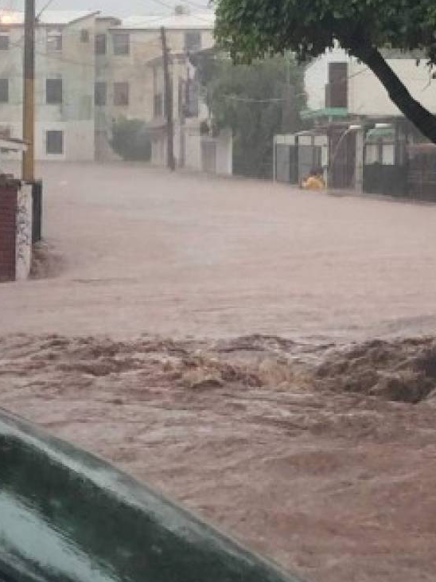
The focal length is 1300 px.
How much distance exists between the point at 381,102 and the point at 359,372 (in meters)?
47.7

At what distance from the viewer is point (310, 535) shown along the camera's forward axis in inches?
252

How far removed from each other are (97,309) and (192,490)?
9791 millimetres

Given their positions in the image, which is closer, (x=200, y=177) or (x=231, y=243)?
(x=231, y=243)

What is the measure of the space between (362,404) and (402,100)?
2.38 meters

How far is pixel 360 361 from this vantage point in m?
12.1

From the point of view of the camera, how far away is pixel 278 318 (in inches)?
637

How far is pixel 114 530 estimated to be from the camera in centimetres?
242

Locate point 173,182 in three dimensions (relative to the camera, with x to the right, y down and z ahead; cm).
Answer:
(-205, -503, 6058)

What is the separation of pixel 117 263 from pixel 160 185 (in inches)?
1306

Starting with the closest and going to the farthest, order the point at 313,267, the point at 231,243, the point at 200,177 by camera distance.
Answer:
the point at 313,267, the point at 231,243, the point at 200,177

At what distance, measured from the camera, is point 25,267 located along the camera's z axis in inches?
812

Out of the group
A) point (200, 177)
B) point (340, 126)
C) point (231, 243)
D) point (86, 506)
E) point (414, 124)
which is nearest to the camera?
point (86, 506)

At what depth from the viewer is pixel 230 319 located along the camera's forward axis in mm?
16076

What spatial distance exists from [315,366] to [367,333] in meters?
2.66

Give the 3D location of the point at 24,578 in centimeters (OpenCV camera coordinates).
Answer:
(-30, 44, 202)

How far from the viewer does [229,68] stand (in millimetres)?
68545

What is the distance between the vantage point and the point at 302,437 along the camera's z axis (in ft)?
28.7

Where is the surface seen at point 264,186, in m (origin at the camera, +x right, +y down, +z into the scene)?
(2.09, -4.69, 58.61)

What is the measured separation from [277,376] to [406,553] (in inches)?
218

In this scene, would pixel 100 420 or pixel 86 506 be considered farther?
pixel 100 420

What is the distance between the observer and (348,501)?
7009 millimetres

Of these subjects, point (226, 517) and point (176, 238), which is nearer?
point (226, 517)
